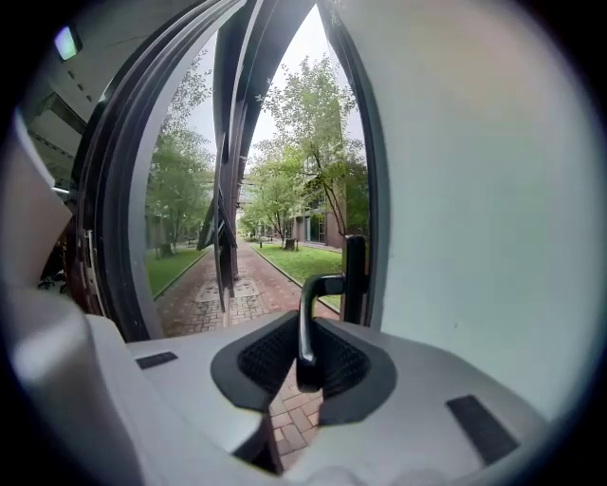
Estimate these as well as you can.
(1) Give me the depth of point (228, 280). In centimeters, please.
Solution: 232.5 cm
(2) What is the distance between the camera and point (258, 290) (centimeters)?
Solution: 276.1 cm
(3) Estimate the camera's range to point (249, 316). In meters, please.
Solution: 1.839 m
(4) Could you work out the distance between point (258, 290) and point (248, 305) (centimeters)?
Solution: 60.4 cm
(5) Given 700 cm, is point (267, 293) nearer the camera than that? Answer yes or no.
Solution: yes
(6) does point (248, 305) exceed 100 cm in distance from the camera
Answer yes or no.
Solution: yes
